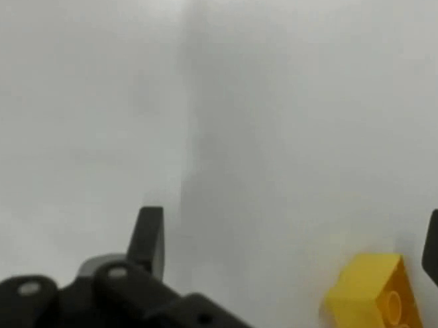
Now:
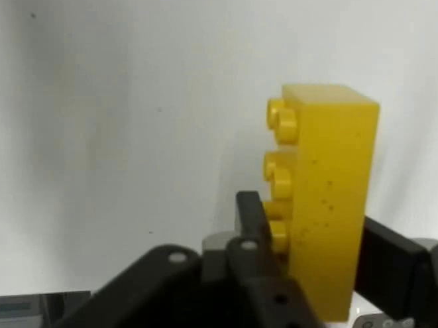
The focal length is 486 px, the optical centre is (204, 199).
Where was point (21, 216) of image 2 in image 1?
out of view
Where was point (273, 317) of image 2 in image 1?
on the gripper
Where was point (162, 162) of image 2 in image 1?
hidden
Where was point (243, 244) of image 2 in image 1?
on the gripper
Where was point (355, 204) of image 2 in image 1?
moved
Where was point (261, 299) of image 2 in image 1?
on the gripper
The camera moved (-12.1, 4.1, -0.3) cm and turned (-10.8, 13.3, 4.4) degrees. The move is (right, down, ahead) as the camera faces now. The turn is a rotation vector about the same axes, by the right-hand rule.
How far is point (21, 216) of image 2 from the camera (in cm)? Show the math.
Same point in image 1: out of view, so can't triangulate
Depth ≈ 23.1 cm
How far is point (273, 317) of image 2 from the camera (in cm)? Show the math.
Same point in image 1: it moves with the camera, so can't triangulate
Depth ≈ 9.1 cm
